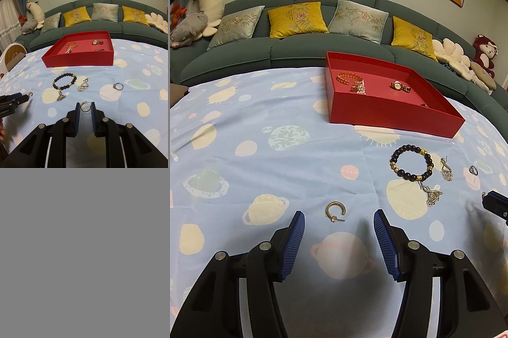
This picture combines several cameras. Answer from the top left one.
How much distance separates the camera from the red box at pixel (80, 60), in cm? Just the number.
22.6
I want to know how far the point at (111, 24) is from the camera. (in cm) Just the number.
69.6
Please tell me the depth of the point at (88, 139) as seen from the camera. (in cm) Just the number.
11.4
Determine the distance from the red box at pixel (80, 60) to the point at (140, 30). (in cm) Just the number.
91.4
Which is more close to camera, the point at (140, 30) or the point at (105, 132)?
point at (105, 132)
